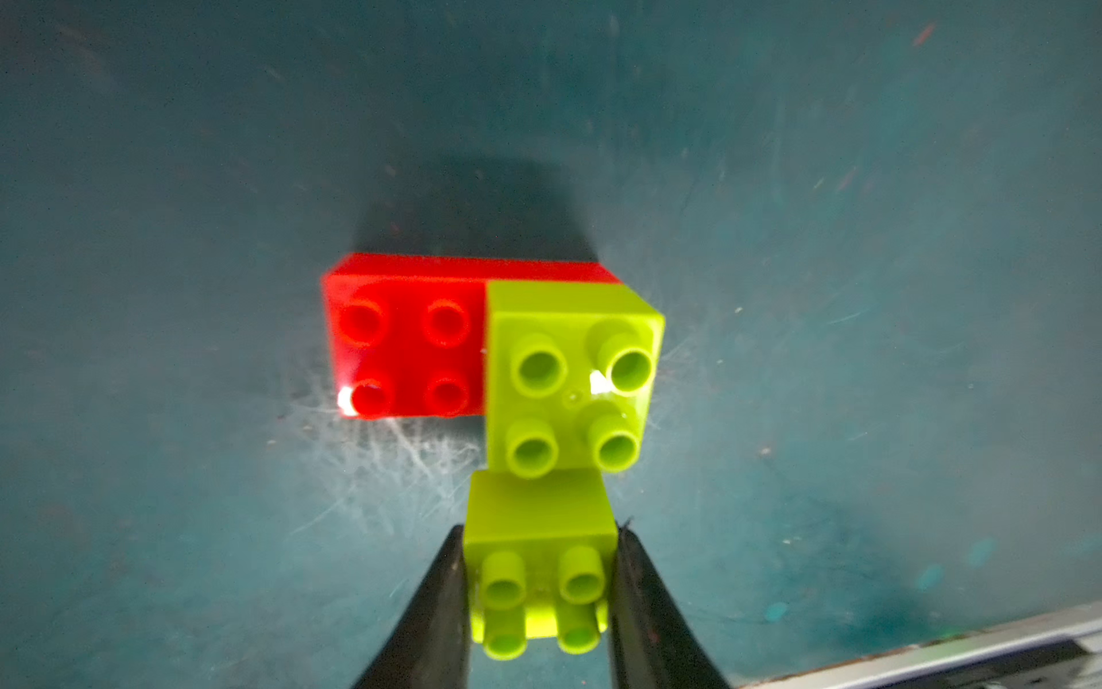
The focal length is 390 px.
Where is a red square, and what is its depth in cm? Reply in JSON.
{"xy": [403, 305], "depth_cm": 7.4}
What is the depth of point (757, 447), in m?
0.134
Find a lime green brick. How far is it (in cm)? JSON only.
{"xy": [571, 336], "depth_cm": 7.0}
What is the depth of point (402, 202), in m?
0.088
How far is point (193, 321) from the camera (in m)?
0.089
